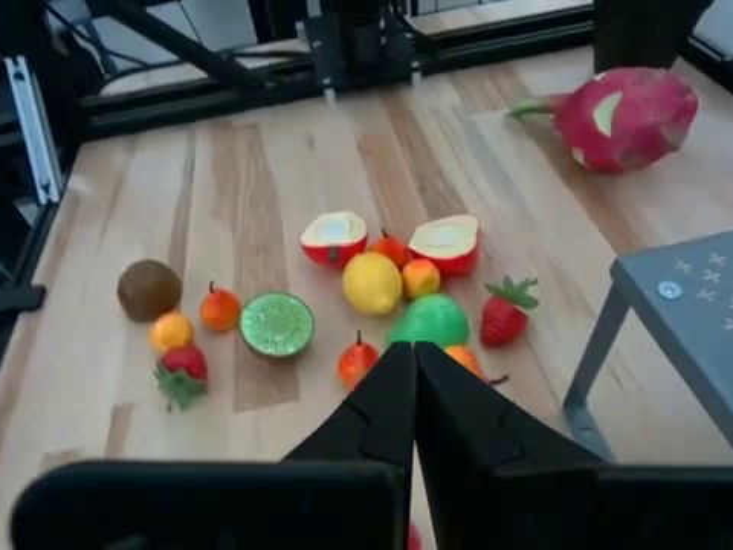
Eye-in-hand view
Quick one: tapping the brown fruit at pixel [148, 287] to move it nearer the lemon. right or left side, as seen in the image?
left

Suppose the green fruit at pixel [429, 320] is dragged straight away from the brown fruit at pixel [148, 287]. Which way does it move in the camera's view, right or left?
right

